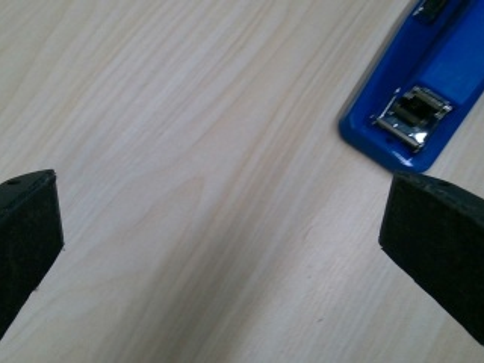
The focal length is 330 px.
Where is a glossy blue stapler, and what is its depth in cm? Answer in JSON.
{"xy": [452, 43], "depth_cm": 14.7}
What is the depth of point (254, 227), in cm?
16.2
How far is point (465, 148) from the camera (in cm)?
17.6
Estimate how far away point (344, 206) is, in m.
0.17
